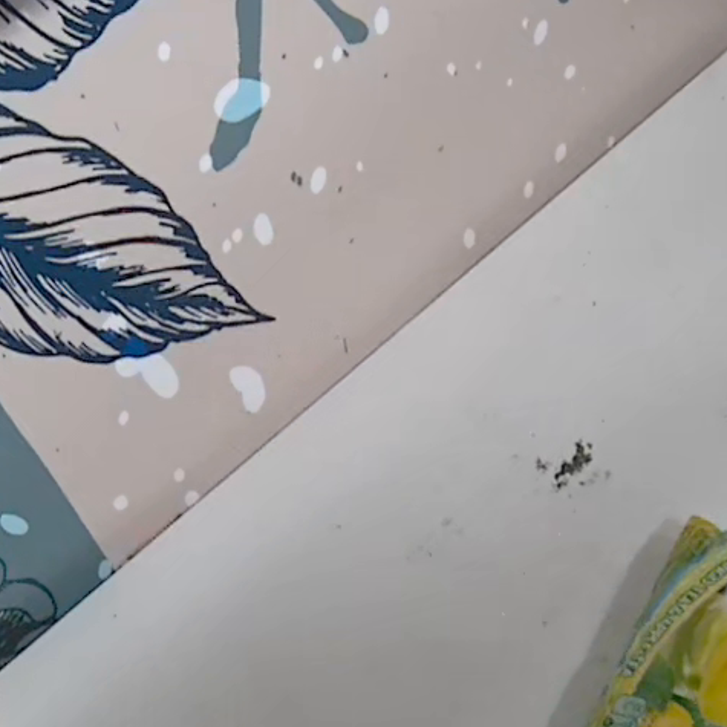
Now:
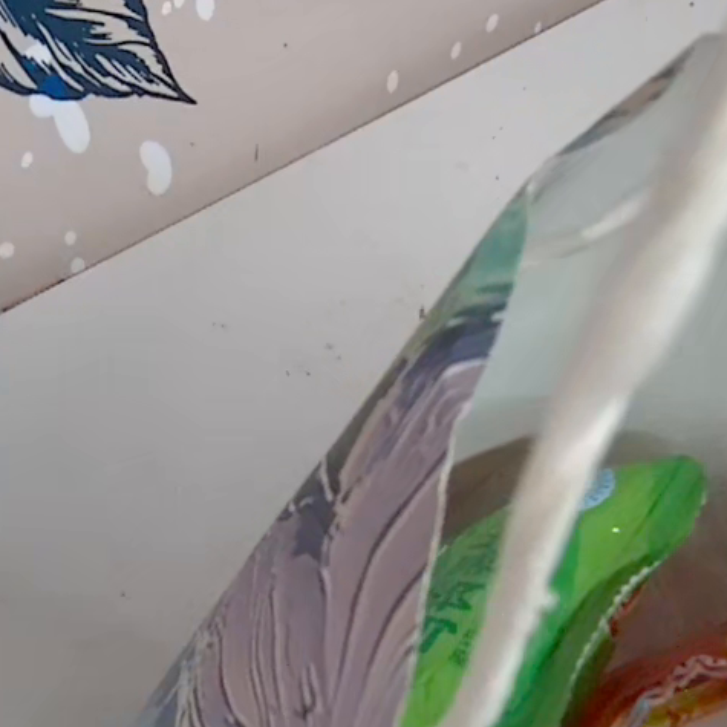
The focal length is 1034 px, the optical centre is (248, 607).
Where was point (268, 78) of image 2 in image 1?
[341, 275]
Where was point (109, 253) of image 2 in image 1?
[220, 477]
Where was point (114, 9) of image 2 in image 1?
[177, 263]
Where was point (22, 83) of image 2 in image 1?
[104, 353]
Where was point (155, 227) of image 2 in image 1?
[258, 442]
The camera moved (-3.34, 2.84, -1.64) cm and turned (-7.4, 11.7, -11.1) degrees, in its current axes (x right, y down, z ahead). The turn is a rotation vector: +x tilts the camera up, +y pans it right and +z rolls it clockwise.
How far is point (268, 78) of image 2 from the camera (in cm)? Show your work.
Match in image 1: (341, 275)
Lens distortion: small, but non-square pixels can throw off triangulation
Depth by eye ≈ 55.5 cm
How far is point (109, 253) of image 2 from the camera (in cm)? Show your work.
Match in image 1: (220, 477)
Lens distortion: small, but non-square pixels can throw off triangulation
Depth by eye ≈ 56.1 cm
